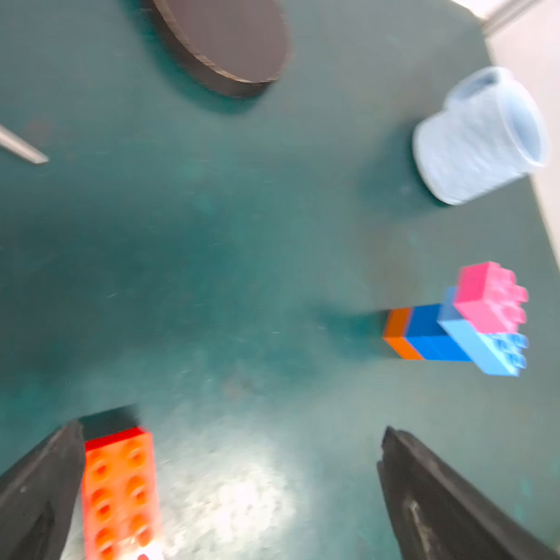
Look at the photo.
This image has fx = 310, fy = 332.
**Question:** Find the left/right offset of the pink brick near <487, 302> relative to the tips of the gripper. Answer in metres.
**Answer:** 0.157 metres to the right.

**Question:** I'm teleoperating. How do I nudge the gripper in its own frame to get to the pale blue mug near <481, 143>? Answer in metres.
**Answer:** 0.239 metres to the right, 0.056 metres up, 0.259 metres forward.

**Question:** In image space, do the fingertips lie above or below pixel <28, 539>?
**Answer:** Above.

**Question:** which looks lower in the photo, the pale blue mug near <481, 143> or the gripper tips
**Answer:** The gripper tips.

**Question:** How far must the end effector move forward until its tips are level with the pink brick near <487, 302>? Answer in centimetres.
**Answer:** ~10.2 centimetres.

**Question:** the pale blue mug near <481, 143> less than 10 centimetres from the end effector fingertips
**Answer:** No.

